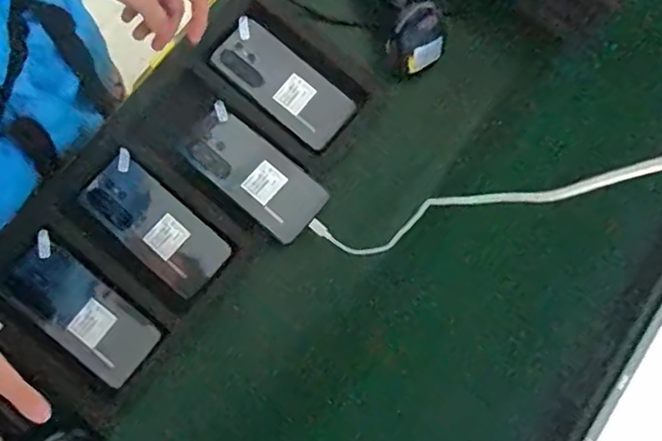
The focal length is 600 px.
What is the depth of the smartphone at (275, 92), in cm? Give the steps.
Edge pixels: (226, 38), (339, 132)
Real size parallel to the image plane ≈ 17.4 cm
Apparent size = sqrt((339 - 226)^2 + (132 - 38)^2) = 147 px
Depth = focal length * real size / apparent size = 600 * 17.4 / 147 = 71.0 cm
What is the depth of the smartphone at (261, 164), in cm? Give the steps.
Edge pixels: (194, 124), (311, 223)
Real size parallel to the image plane ≈ 17.2 cm
Apparent size = sqrt((311 - 194)^2 + (223 - 124)^2) = 153 px
Depth = focal length * real size / apparent size = 600 * 17.2 / 153 = 67.5 cm
